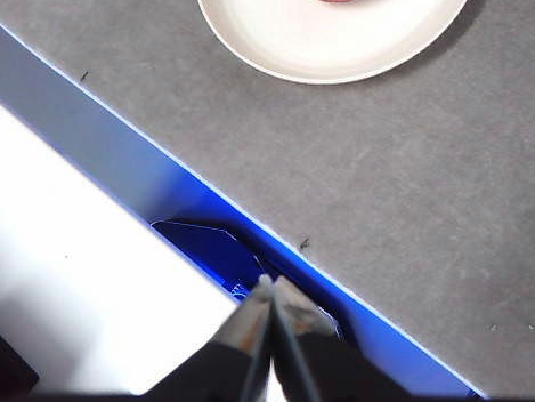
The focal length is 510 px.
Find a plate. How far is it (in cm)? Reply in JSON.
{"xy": [296, 37], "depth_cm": 37.5}
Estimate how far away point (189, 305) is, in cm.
35.2
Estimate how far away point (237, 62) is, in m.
0.384
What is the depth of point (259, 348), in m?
0.101
